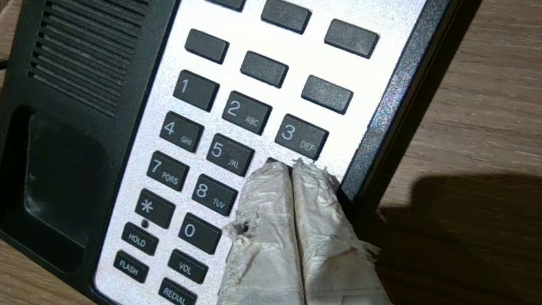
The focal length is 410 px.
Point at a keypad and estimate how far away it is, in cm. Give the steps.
Pixel: (244, 113)
Edge pixels: (227, 104), (265, 121)
Size in pixels = √((265 - 227)² + (121 - 104)²) = 42 px
Real size ≈ 1.4 cm
Distance from the camera = focal length × real size / size in pixels = 410 × 1.4 / 42 = 13.7 cm
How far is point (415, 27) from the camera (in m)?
0.115
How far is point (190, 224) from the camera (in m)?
0.145
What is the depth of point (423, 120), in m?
0.147
